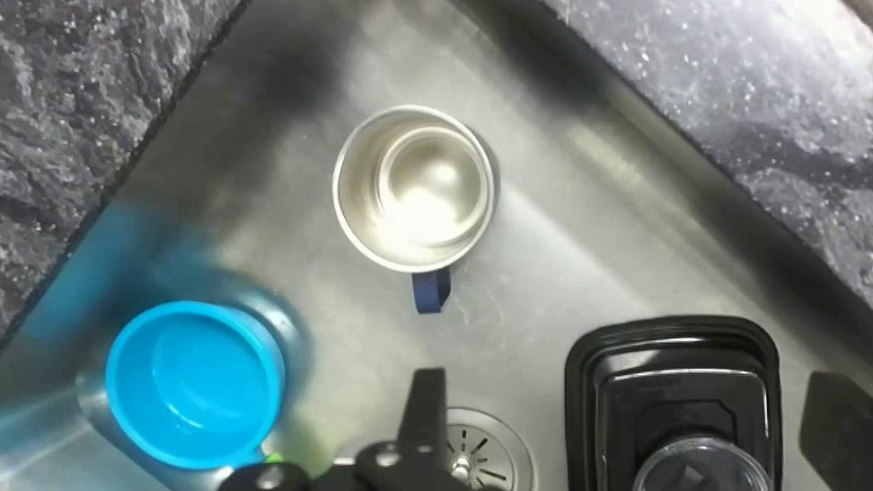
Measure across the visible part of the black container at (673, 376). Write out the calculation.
Real size ≈ 14.4 cm
Edge pixels: (566, 431), (780, 419)
Size in the image = √((780 − 566)² + (431 − 419)²) = 214 px
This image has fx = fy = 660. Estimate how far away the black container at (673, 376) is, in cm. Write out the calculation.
Distance = focal length × real size / size in the image = 660 × 14.4 / 214 = 44.4 cm
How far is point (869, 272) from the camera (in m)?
0.317
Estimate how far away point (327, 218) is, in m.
0.466
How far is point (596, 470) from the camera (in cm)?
44.6
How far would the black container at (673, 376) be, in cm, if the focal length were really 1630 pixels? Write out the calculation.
Distance = focal length × real size / size in the image = 1630 × 14.4 / 214 = 109.7 cm
